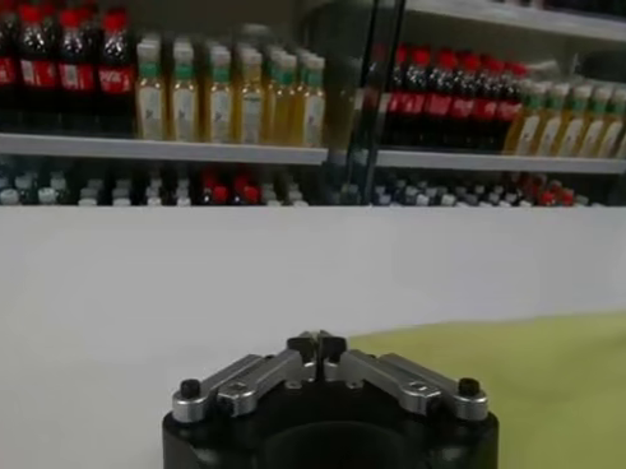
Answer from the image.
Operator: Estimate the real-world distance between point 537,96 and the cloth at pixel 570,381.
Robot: Best guess: 106.7 cm.
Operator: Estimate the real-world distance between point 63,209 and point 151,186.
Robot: Best guess: 67.7 cm.
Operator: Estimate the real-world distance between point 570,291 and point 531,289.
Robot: Best guess: 4.3 cm.
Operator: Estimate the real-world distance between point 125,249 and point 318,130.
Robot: Best guess: 71.7 cm.
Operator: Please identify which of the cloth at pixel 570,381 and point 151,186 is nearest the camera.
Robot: It looks like the cloth at pixel 570,381 is nearer.
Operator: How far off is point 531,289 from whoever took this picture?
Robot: The camera is 40.3 cm from point 531,289.
